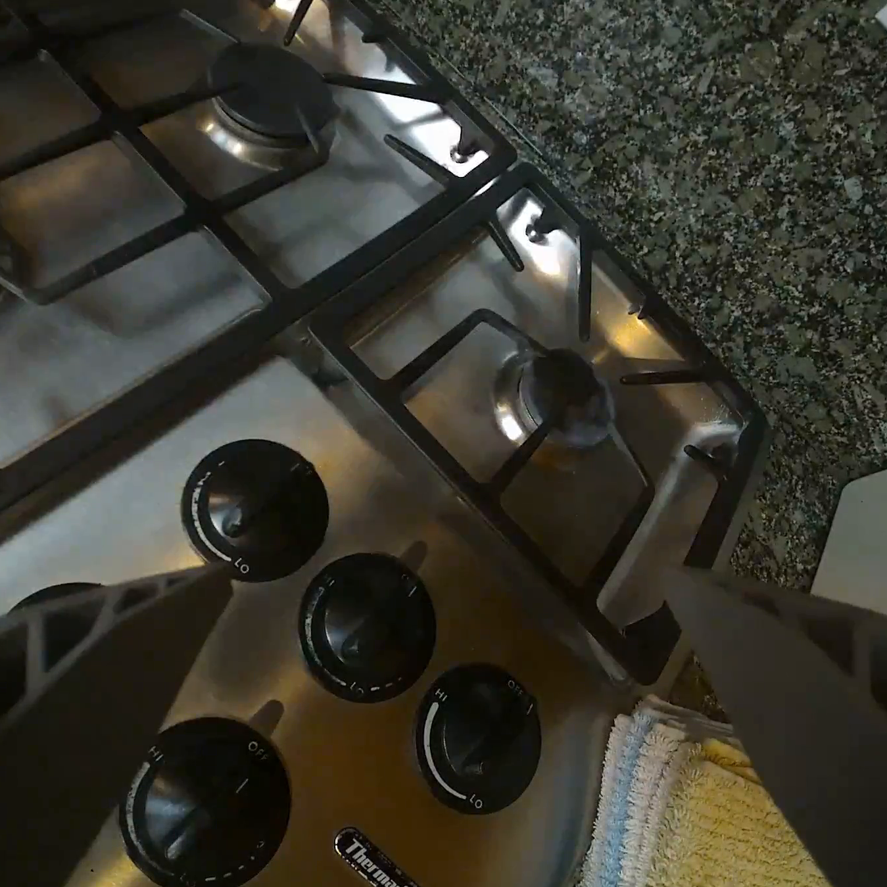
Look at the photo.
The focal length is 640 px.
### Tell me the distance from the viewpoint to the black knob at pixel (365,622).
11.3in

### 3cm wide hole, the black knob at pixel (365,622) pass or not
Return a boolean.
False

